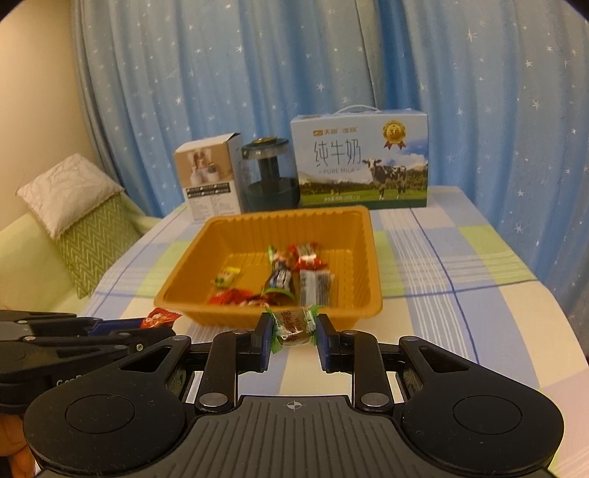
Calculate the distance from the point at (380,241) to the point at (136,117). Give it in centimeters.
121.8
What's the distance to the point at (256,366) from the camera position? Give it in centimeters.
9.0
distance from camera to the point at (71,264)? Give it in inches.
37.8
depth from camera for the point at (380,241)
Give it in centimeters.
46.8
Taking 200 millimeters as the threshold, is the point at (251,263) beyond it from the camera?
Yes.
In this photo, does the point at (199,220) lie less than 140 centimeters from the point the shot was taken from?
Yes.
